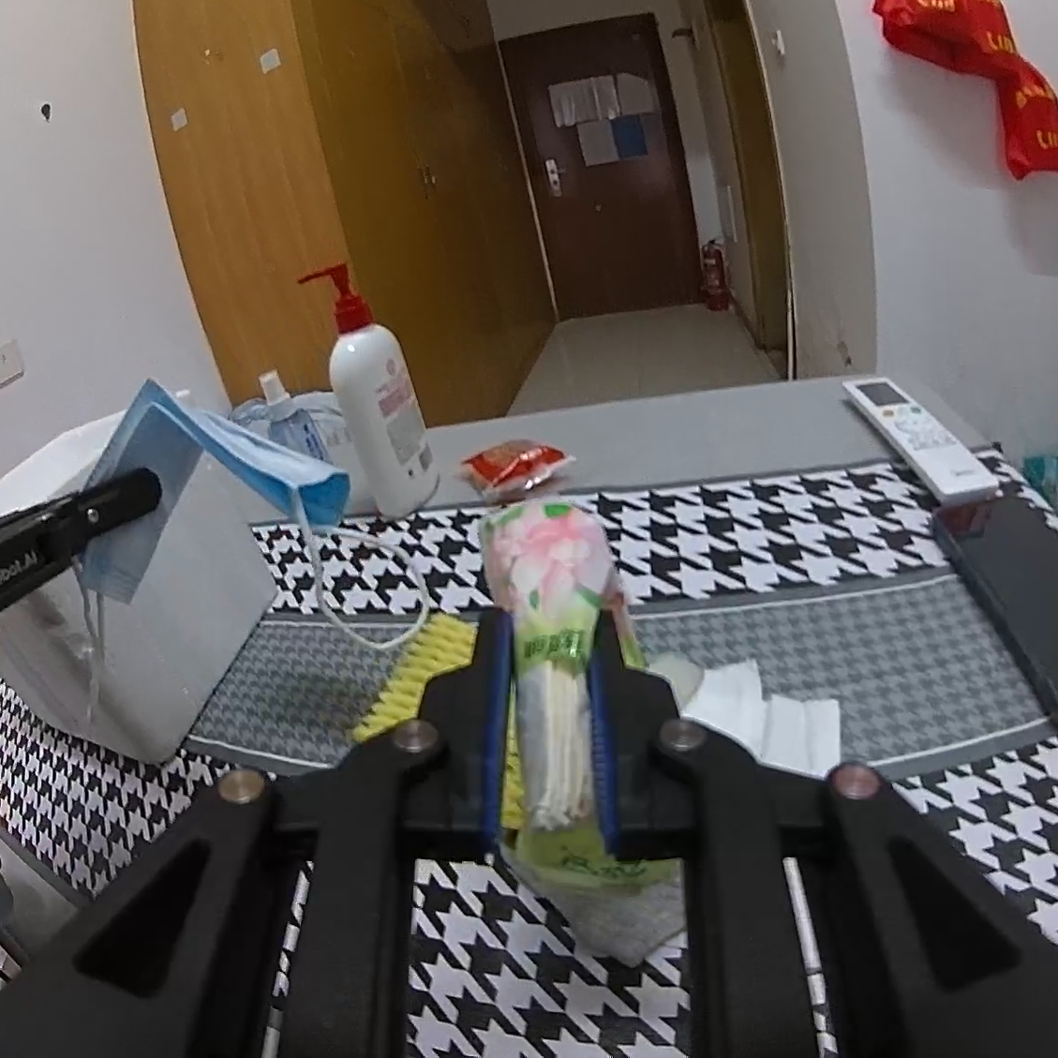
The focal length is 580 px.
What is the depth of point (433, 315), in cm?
189.0
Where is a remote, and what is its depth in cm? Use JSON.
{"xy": [919, 440], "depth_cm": 34.2}
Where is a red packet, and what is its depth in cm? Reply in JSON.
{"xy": [516, 463], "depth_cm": 42.3}
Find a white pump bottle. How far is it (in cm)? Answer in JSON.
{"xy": [381, 425], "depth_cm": 40.8}
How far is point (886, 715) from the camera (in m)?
0.202
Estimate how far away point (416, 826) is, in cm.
6.1
